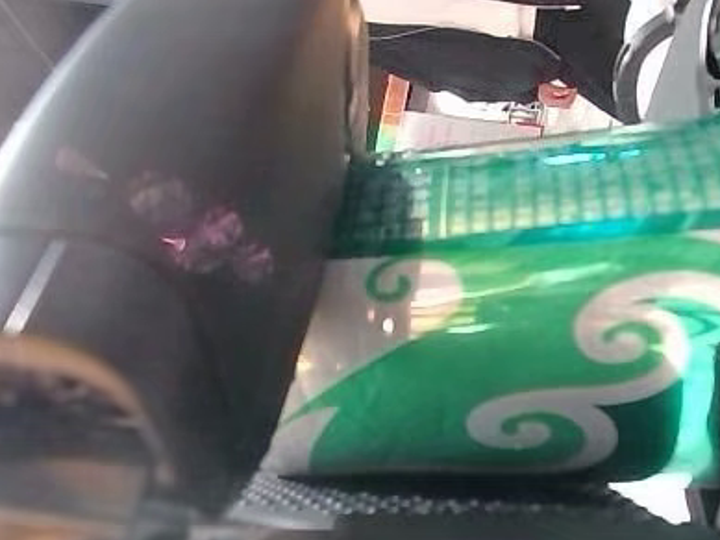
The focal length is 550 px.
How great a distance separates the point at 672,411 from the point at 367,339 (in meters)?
0.039

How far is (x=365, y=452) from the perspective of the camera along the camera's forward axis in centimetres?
7.2

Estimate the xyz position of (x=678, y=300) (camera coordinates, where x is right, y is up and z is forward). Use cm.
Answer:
(3.9, -0.4, 6.8)

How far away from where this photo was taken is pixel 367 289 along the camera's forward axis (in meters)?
0.071

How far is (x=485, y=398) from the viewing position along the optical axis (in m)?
0.069

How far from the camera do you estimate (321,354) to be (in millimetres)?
72

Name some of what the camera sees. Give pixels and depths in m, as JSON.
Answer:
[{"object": "can", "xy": [561, 339], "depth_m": 0.068}]

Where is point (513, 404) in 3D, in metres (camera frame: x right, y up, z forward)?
(0.020, -0.017, 0.069)

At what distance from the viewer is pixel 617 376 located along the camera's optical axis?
6.8cm

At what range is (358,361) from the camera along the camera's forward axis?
71 millimetres

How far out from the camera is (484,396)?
0.069 m

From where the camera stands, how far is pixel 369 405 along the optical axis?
0.071m
